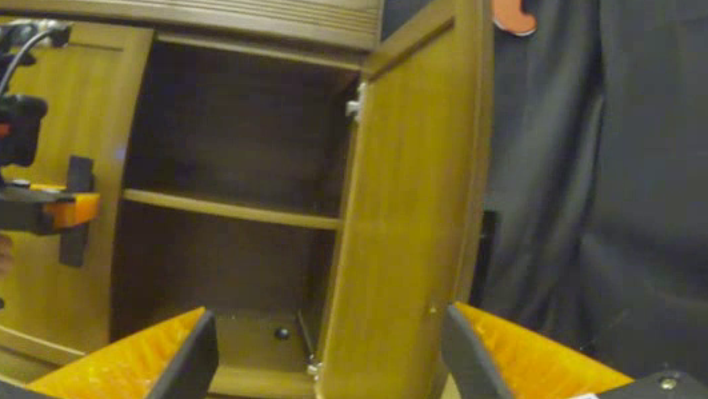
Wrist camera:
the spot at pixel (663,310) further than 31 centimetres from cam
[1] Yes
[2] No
1

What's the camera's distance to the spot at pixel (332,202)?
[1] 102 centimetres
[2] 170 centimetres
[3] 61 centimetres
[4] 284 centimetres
3

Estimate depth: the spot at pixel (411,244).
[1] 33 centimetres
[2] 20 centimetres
1

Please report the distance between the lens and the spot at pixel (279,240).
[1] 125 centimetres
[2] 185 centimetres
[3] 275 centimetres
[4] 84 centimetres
4

